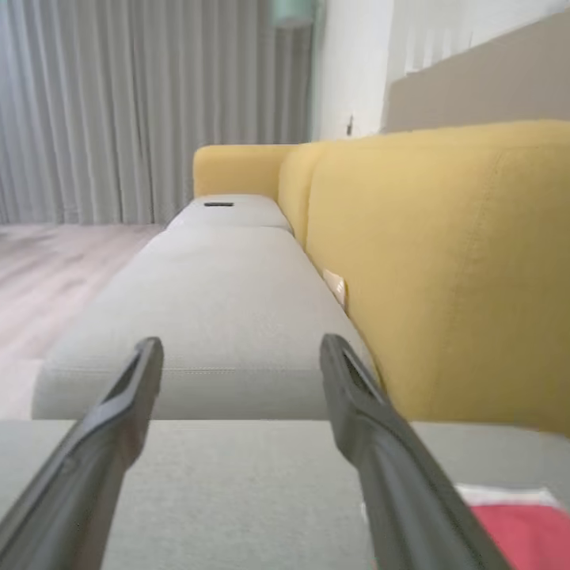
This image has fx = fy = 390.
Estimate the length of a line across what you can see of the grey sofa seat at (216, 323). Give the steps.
Actual span ~ 51.9 cm
Edge pixels: (71, 323), (351, 323)
Span in pixels = 351 - 71 = 280 px
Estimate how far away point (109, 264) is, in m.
2.384
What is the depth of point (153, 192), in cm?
367.3
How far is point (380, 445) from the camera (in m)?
0.074
